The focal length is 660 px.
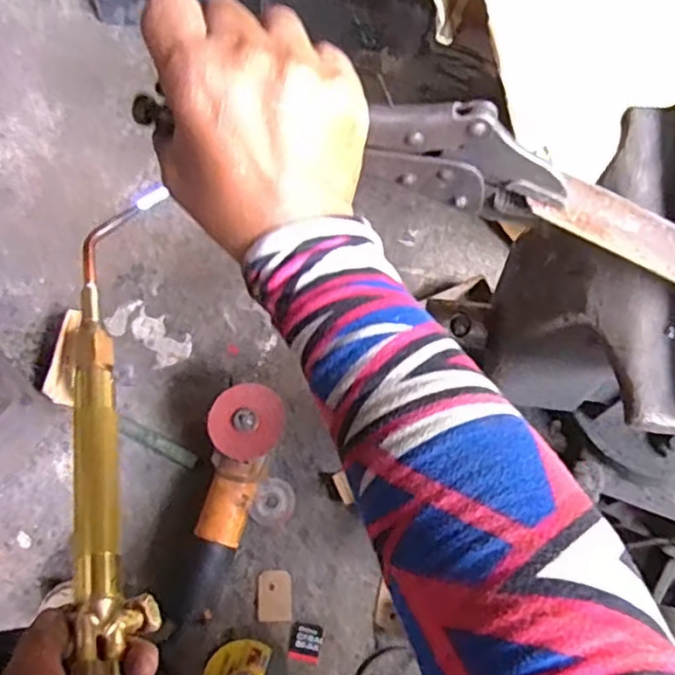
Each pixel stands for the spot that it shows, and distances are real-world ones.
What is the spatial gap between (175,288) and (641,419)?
30.17 inches

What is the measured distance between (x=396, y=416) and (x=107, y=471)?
261 millimetres

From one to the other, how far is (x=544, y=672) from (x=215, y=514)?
0.66m

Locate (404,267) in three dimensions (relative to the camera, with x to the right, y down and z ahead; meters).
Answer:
(0.103, -0.103, 0.990)

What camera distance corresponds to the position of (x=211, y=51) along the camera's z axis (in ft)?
0.90

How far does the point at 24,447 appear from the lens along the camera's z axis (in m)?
0.87

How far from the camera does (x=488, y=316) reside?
1.553 feet

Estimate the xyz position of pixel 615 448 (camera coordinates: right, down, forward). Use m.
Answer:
(0.226, 0.091, 0.521)

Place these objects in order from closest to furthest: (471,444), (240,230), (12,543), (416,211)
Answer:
(471,444) < (240,230) < (12,543) < (416,211)

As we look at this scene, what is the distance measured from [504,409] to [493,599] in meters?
0.07

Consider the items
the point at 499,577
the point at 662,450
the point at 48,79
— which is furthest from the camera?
the point at 48,79

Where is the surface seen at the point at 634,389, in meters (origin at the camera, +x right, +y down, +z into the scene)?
(0.155, 0.028, 0.335)

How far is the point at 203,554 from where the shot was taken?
0.81 metres

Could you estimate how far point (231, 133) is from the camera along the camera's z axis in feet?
0.93

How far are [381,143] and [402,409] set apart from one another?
0.14 metres

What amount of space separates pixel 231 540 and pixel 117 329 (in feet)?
1.16

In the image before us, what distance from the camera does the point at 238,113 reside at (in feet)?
0.92

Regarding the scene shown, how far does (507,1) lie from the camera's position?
2.327ft

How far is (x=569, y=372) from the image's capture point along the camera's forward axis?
446 mm

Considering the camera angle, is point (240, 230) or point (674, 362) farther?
point (674, 362)

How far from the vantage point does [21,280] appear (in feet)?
3.25

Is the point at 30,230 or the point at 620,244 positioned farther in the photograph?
the point at 30,230

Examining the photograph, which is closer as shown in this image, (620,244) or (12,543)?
(620,244)
